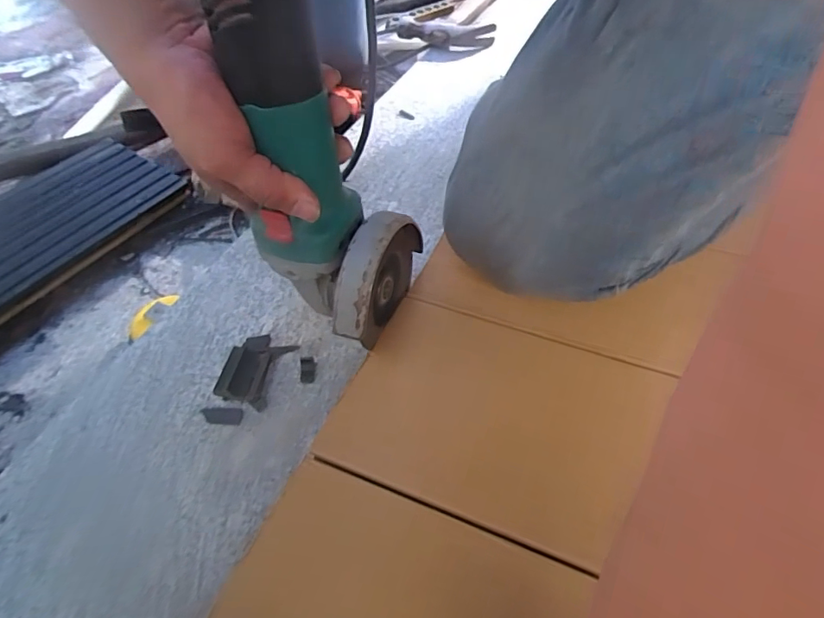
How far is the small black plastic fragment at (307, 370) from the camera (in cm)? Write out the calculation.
Edges: (308, 356), (308, 383)
Real span ≈ 2.1 cm
Span in the image = 383 - 356 = 27 px
Focal length ≈ 500 px
Depth = focal length × real span / span in the image = 500 × 2.1 / 27 = 38.9 cm
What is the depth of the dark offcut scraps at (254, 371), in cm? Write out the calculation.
Edges: (269, 334), (229, 401)
Real span ≈ 5.9 cm
Span in the image = √((269 - 229)² + (401 - 334)²) = 78 px
Depth = focal length × real span / span in the image = 500 × 5.9 / 78 = 37.8 cm
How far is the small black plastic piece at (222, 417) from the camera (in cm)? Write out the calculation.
Edges: (200, 412), (244, 414)
Real span ≈ 3.2 cm
Span in the image = √((244 - 200)² + (414 - 412)²) = 44 px
Depth = focal length × real span / span in the image = 500 × 3.2 / 44 = 36.4 cm
